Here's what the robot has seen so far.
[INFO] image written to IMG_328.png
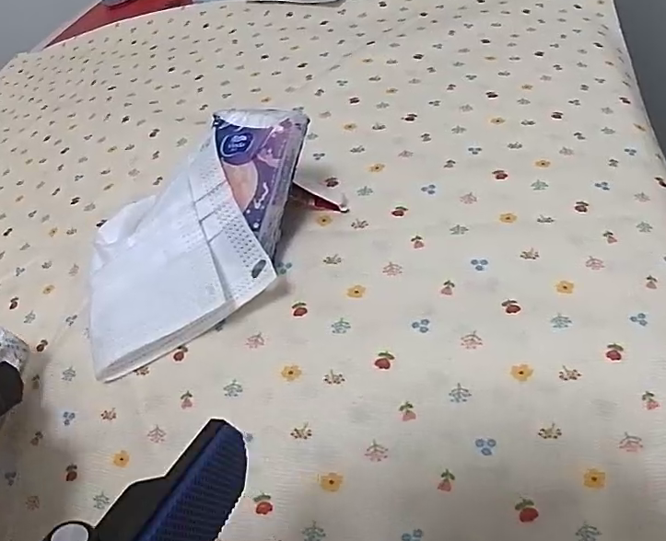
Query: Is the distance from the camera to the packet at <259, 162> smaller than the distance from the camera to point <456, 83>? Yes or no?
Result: Yes
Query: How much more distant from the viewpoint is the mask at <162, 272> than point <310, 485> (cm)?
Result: 5.9 centimeters
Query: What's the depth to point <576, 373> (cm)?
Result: 19.5 centimeters
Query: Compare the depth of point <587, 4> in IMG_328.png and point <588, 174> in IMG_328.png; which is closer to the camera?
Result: Point <588, 174> in IMG_328.png
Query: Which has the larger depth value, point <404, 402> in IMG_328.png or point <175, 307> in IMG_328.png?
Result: Point <175, 307> in IMG_328.png
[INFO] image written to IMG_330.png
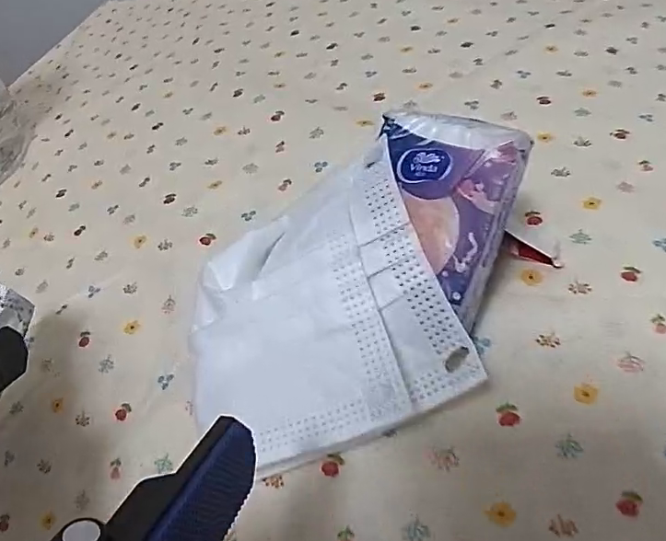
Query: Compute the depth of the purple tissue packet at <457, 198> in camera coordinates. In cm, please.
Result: 17.0 centimeters
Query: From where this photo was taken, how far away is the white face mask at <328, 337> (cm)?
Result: 17.3 centimeters
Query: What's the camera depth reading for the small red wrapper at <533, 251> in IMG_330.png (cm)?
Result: 19.9 centimeters
